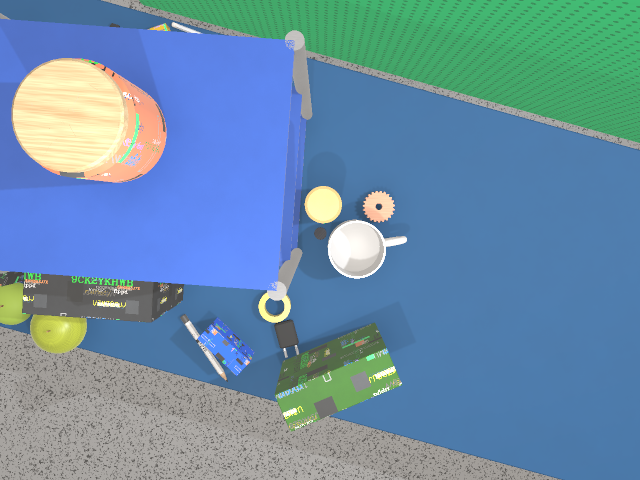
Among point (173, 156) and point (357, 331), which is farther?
point (357, 331)

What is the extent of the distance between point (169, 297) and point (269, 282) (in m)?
0.451

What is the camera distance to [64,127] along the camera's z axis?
0.514m

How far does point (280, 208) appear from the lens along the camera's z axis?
2.125 feet

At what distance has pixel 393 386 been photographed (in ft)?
3.166

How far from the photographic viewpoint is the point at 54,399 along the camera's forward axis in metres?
2.077

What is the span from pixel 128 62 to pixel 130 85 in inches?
3.75

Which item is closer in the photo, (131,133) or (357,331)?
(131,133)

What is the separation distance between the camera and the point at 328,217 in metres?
1.033

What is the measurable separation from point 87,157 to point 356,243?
690 mm

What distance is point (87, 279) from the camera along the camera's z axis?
3.127 ft

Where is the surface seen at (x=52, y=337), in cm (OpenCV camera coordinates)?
(-40.4, 14.7, 110.1)

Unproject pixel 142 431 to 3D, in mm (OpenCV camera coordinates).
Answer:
(-507, 547, 2081)

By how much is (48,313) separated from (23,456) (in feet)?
4.393

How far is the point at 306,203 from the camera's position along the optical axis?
3.391ft

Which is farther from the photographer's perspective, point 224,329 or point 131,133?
point 224,329

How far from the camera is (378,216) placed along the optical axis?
114.5cm
